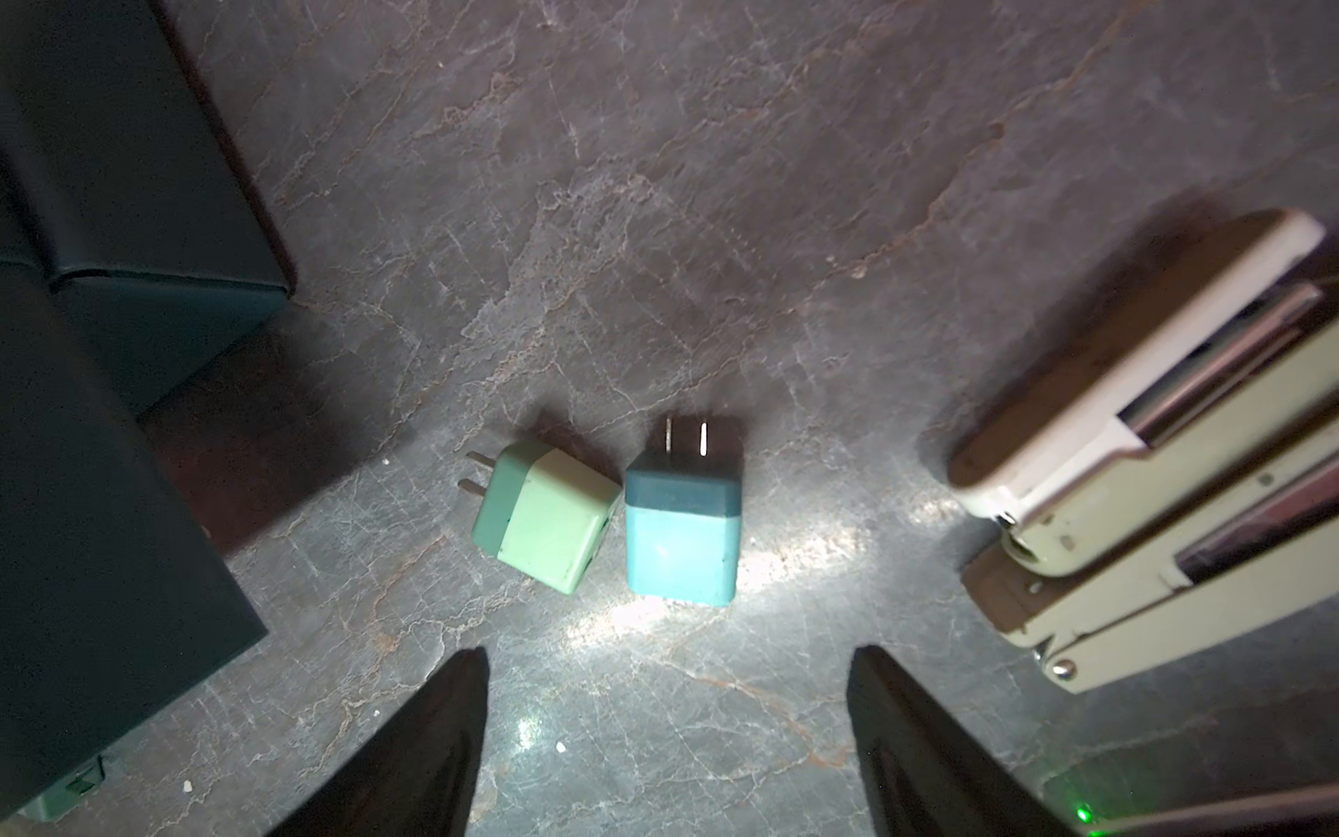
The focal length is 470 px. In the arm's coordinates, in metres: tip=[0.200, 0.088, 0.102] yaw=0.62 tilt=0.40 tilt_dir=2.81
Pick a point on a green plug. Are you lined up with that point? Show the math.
Green plug: pixel (546, 510)
Going straight down, the gripper lands at: (711, 542)
Offset right in the picture ≈ -0.061 m
Offset up in the picture ≈ 0.006 m
Picture right, in the arm's axes = (cos(yaw), sin(yaw)) = (cos(0.62), sin(0.62)) = (0.814, 0.581)
Picture up, in the arm's axes = (-sin(yaw), cos(yaw)) = (-0.581, 0.814)
Move = offset right · picture right + offset up · picture up = -0.061 · (0.814, 0.581) + 0.006 · (-0.581, 0.814) = (-0.053, -0.031) m
New position = tip + move = (0.200, 0.088) + (-0.053, -0.031) = (0.147, 0.057) m
Length of the move = √((-0.053)² + (-0.031)²) = 0.061 m
Lined up (within 0.02 m)? 0.061 ≥ 0.02, so no
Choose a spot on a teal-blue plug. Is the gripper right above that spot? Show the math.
Teal-blue plug: pixel (681, 492)
Going straight down, the gripper lands at: (711, 542)
Offset right in the picture ≈ -0.011 m
Offset up in the picture ≈ 0.015 m
Picture right, in the arm's axes = (cos(yaw), sin(yaw)) = (cos(0.62), sin(0.62)) = (0.814, 0.581)
Picture up, in the arm's axes = (-sin(yaw), cos(yaw)) = (-0.581, 0.814)
Move = offset right · picture right + offset up · picture up = -0.011 · (0.814, 0.581) + 0.015 · (-0.581, 0.814) = (-0.018, 0.006) m
New position = tip + move = (0.200, 0.088) + (-0.018, 0.006) = (0.182, 0.094) m
Length of the move = √((-0.018)² + 0.006²) = 0.019 m
Lined up (within 0.02 m)? 0.019 < 0.02, so yes
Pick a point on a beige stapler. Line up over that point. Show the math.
Beige stapler: pixel (1155, 475)
Going straight down, the gripper lands at: (711, 542)
Offset right in the picture ≈ 0.121 m
Offset up in the picture ≈ 0.030 m
Picture right, in the arm's axes = (cos(yaw), sin(yaw)) = (cos(0.62), sin(0.62)) = (0.814, 0.581)
Picture up, in the arm's axes = (-sin(yaw), cos(yaw)) = (-0.581, 0.814)
Move = offset right · picture right + offset up · picture up = 0.121 · (0.814, 0.581) + 0.030 · (-0.581, 0.814) = (0.081, 0.095) m
New position = tip + move = (0.200, 0.088) + (0.081, 0.095) = (0.281, 0.183) m
Length of the move = √(0.081² + 0.095²) = 0.125 m
Lined up to begin with (within 0.02 m)? 0.125 ≥ 0.02, so no
